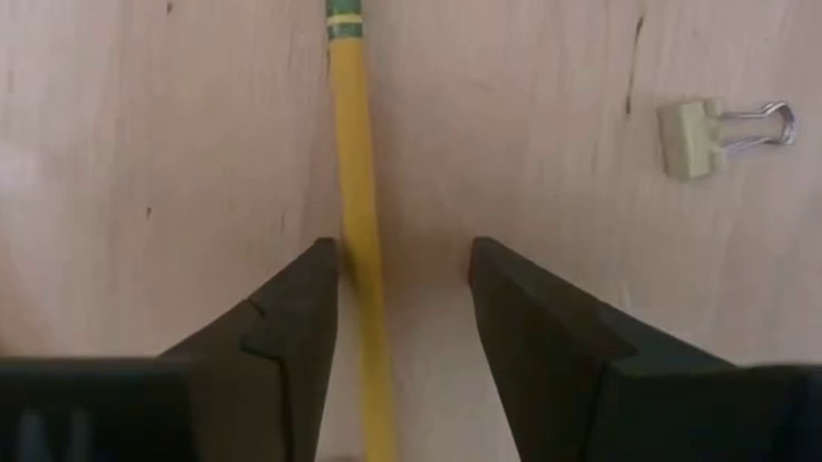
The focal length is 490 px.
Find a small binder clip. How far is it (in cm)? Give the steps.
Location: (699, 150)
Endpoints: (663, 145), (796, 121)
Span in pixels = sqrt((796 - 663)**2 + (145 - 121)**2) = 135 px
Physical span ~ 2.6 cm
Depth = focal length * physical span / span in pixels = 490 * 2.6 / 135 = 9.4 cm
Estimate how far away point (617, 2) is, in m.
0.098
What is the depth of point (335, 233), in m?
0.108
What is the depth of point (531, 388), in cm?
7.8
